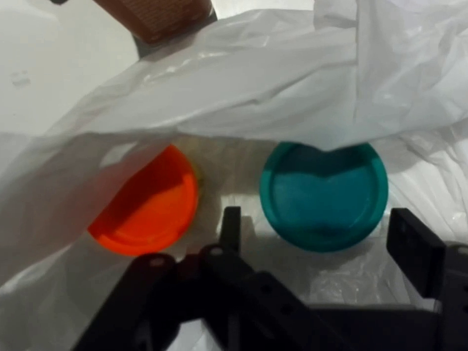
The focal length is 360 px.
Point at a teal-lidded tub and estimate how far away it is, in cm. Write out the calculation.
Position in the image: (325, 198)
Endpoints: (260, 196), (387, 198)
Apparent span = √((387 − 260)² + (198 − 196)²) = 127 px
Real span ≈ 5.8 cm
Depth = focal length × real span ÷ apparent span = 360 × 5.8 ÷ 127 = 16.4 cm
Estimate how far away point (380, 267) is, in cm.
19.3
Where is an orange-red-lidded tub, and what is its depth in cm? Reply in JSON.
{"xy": [157, 218], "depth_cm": 17.9}
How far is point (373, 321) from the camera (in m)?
0.09
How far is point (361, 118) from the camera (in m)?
0.13
